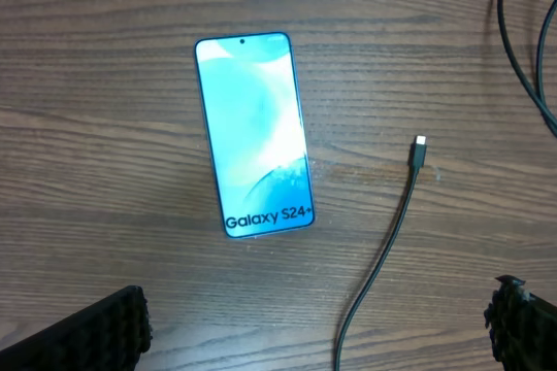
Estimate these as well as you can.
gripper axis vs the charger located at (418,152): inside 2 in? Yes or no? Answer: no
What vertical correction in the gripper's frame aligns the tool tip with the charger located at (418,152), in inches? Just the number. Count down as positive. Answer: 1.1
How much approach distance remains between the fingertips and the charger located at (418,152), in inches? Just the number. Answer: 8.0
